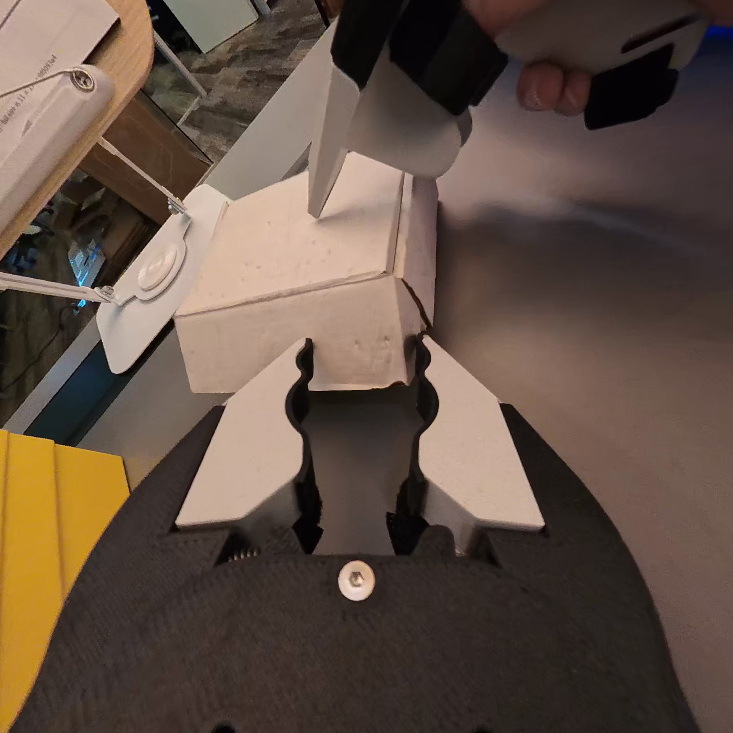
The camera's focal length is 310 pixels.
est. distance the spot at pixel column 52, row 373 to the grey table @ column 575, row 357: 58 cm
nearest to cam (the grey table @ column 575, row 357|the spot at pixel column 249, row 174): the grey table @ column 575, row 357
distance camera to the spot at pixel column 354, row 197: 17 cm
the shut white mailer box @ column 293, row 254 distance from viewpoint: 17 cm
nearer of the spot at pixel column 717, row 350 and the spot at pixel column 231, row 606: the spot at pixel column 231, row 606
